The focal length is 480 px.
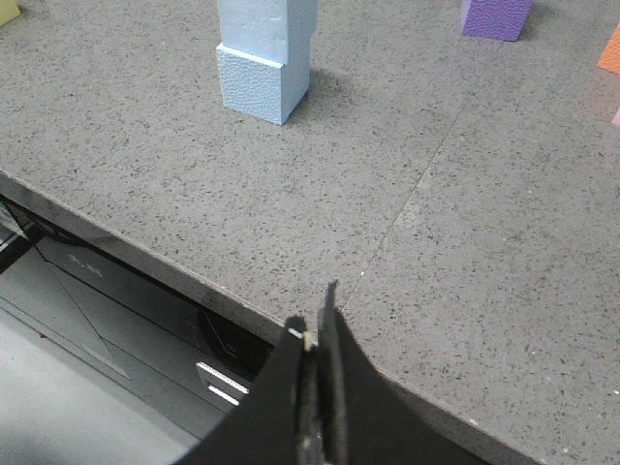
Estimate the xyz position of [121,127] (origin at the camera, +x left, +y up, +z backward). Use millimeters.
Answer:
(162, 82, -420)

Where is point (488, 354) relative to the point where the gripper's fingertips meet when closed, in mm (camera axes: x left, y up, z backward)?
(-110, -51, -182)

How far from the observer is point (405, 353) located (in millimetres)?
297

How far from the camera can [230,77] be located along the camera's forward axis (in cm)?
41.2

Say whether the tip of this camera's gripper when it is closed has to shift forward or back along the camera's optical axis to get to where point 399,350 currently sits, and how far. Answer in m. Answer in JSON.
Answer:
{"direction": "forward", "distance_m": 0.181}

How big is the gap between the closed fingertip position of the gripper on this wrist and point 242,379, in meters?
0.426

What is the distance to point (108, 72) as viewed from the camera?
0.469 meters

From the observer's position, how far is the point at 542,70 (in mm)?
494

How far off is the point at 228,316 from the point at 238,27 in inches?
8.81

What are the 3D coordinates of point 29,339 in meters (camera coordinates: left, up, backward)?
(0.669, -0.285, -1.160)

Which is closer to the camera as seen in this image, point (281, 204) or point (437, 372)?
point (437, 372)

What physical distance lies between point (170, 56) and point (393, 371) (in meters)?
0.379

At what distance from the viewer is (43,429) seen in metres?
1.032

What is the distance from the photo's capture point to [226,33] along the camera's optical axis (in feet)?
1.272

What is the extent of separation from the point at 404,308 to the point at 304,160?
15.3cm

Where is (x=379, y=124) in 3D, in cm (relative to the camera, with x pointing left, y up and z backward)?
(-6.5, 8.8, -43.3)

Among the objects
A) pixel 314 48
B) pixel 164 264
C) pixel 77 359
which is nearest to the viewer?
pixel 164 264

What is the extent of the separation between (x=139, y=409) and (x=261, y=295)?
89.1 centimetres

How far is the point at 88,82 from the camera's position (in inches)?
18.04

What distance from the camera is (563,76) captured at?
0.489 m

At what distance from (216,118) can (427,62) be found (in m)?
0.228

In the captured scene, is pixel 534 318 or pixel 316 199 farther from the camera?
pixel 316 199

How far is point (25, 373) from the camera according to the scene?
3.637 ft

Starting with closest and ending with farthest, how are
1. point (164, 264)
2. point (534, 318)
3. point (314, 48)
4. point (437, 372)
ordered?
point (437, 372) < point (534, 318) < point (164, 264) < point (314, 48)

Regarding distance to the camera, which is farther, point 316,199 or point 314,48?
point 314,48

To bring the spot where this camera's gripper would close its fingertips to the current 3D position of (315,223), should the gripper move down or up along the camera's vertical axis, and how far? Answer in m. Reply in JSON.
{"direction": "up", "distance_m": 0.030}

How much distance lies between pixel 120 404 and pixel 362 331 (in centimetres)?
94.2
